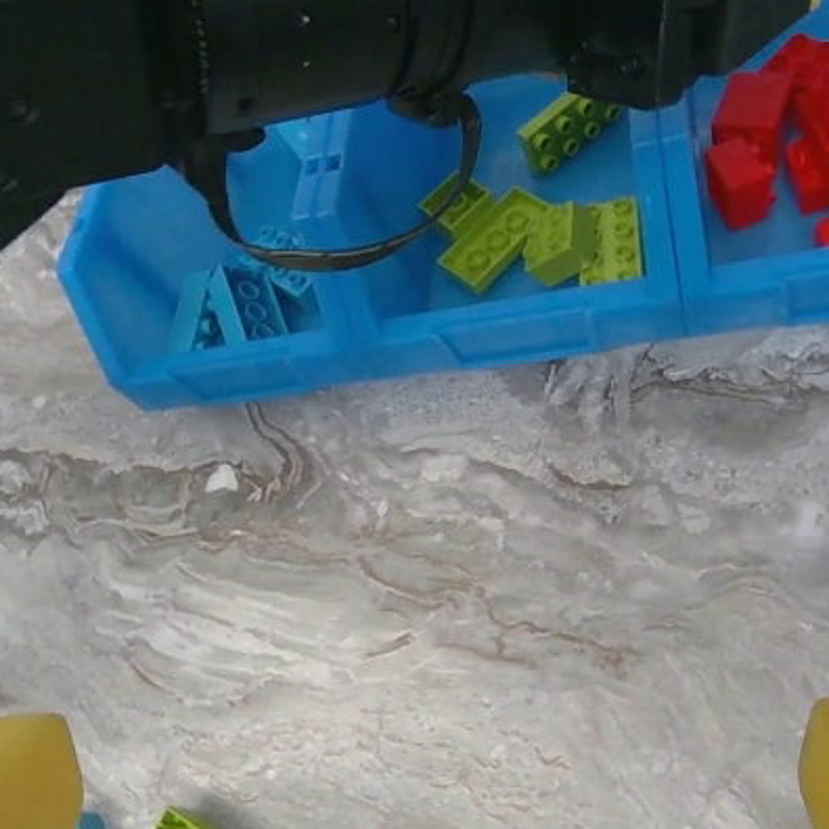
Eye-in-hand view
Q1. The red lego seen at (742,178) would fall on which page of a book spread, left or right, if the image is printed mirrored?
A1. Left

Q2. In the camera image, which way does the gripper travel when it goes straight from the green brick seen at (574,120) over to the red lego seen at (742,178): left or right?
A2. Right

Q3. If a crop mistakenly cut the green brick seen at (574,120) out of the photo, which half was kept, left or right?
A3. Left

